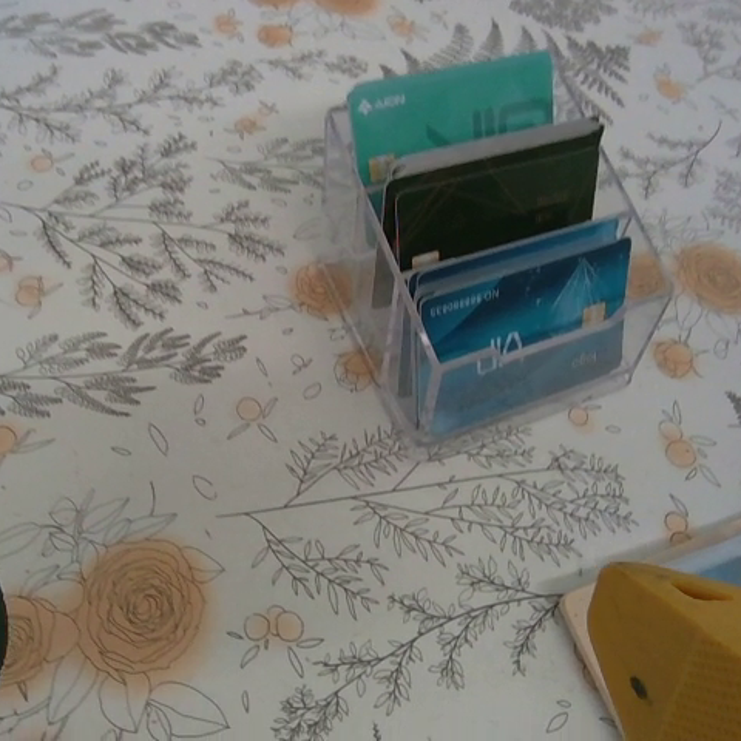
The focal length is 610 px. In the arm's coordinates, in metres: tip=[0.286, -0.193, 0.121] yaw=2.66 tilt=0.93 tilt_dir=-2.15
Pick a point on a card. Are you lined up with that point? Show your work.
Card: at (406, 115)
Where the gripper would land if lowered vertically: (251, 645)
Error right in the image ≈ 0.049 m
Error up in the image ≈ 0.170 m
Image right, in the arm's axes = (cos(yaw), sin(yaw)) = (cos(2.66), sin(2.66)) = (-0.886, 0.463)
Image up, in the arm's axes = (-sin(yaw), cos(yaw)) = (-0.463, -0.886)
Move = error right · image right + error up · image up = 0.049 · (-0.886, 0.463) + 0.170 · (-0.463, -0.886) = (-0.122, -0.128) m
New position = tip + move = (0.286, -0.193) + (-0.122, -0.128) = (0.164, -0.321) m
Distance to move = √((-0.122)² + (-0.128)²) = 0.177 m
Lined up (within 0.02 m)? 0.177 ≥ 0.02, so no
